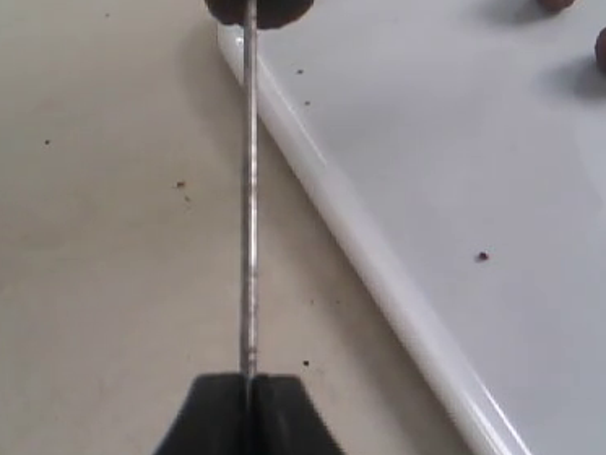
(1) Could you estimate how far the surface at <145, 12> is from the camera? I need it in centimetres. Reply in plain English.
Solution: Maybe 35.7 centimeters.
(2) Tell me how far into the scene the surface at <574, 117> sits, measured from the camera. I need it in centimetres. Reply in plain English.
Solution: Estimated at 32.7 centimeters.
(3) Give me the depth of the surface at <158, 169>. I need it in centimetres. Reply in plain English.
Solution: About 31.2 centimeters from the camera.
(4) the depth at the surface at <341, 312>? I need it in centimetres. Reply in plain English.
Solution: About 28.2 centimeters from the camera.
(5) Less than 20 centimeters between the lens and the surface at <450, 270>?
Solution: No
